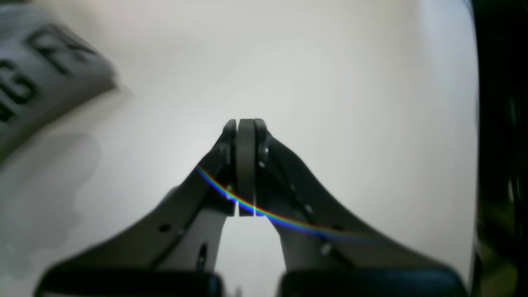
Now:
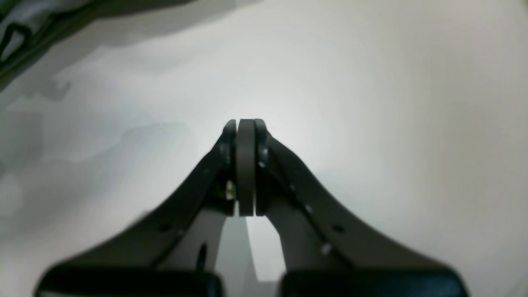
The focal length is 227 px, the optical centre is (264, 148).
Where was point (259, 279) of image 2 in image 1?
hidden
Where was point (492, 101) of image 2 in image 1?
[333, 128]
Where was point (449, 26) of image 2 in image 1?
[299, 78]
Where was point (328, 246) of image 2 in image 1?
on the gripper
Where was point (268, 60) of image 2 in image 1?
[159, 116]
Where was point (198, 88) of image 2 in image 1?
[100, 144]
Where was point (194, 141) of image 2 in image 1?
[99, 187]
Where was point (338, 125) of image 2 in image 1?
hidden
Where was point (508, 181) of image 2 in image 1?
[347, 182]
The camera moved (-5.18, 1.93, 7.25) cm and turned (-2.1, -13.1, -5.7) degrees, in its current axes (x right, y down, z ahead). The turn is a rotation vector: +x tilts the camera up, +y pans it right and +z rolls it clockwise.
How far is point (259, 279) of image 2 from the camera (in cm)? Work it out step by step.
In image 1: hidden, so can't triangulate
Depth ≈ 15.9 cm
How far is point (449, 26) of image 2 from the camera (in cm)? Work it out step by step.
In image 1: (299, 78)
Lens distortion: small
With the camera's turn undone = (299, 78) rotated by (2.1, 13.1, 5.7) degrees = (364, 70)
Shift in x = 364 - 449 = -85 px
Pixels from centre = 364 - 264 = 100 px
Depth = (focal length · move right - pixels from centre · move ahead) / shift = (227 · (-5.18) - 100 · 7.25) / (-85) = (-1175.86 - 725) / (-85) = -1900.86 / (-85) = 22.4 cm
